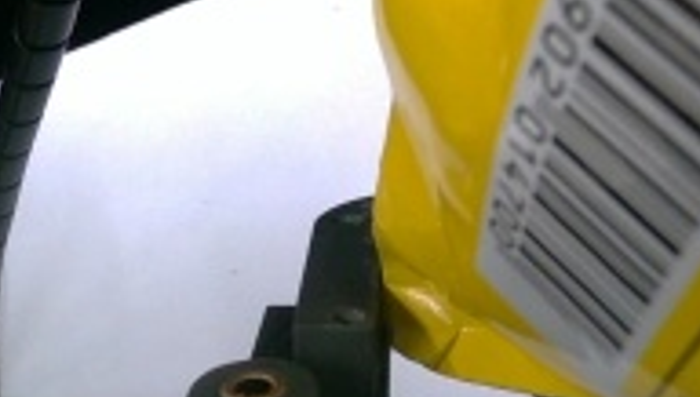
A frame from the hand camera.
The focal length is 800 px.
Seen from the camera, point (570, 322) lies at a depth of 7 centimetres.
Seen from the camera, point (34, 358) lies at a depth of 28 centimetres.
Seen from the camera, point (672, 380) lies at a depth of 6 centimetres.
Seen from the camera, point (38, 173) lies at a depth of 35 centimetres.
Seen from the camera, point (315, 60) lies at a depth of 35 centimetres.
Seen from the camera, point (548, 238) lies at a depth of 6 centimetres.
